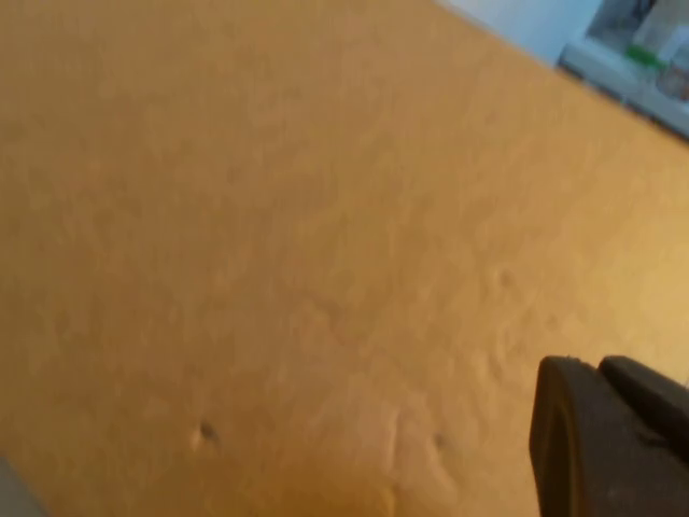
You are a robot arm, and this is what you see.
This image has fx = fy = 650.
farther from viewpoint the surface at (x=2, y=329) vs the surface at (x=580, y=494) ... surface at (x=2, y=329)
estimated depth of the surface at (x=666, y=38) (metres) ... 1.185
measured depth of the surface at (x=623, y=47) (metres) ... 1.240
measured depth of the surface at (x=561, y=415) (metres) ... 0.099
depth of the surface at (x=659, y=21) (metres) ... 1.182
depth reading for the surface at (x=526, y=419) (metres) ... 0.197
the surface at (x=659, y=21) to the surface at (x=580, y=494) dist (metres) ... 1.312
